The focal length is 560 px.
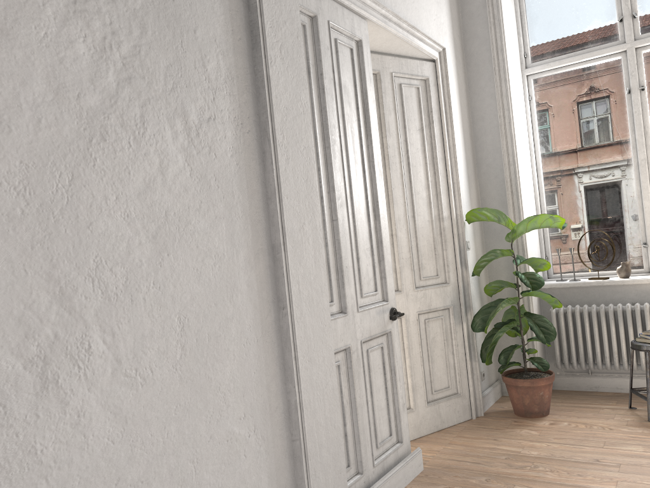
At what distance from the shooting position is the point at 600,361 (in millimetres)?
4605

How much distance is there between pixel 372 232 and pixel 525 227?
5.23ft

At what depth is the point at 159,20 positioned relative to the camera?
2.06 metres

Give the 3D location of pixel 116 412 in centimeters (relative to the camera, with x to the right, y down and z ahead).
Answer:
(-65, 51, 177)

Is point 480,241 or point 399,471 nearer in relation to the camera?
point 399,471

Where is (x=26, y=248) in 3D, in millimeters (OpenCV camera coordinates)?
(-835, -2, 1577)

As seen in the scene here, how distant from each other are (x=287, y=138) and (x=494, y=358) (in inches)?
126

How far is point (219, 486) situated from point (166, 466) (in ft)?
0.93

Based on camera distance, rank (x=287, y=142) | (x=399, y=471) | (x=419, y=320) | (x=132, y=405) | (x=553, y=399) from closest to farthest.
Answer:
(x=132, y=405)
(x=287, y=142)
(x=399, y=471)
(x=419, y=320)
(x=553, y=399)

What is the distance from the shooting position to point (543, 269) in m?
4.61

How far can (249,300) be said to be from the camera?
2.33 meters

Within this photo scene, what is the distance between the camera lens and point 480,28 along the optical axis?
4.92m

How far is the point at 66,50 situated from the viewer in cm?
174

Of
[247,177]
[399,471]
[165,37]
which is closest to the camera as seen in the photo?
[165,37]

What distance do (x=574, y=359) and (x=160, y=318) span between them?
3893mm

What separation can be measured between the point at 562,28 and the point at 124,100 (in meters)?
4.44

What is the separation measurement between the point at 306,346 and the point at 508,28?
372 centimetres

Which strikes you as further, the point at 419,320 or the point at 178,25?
the point at 419,320

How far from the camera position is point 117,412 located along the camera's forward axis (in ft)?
5.81

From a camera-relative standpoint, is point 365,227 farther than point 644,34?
No

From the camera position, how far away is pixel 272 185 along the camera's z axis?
8.12ft

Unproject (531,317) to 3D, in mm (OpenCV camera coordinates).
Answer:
(1581, 524, 4306)

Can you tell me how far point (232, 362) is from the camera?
2.21 m
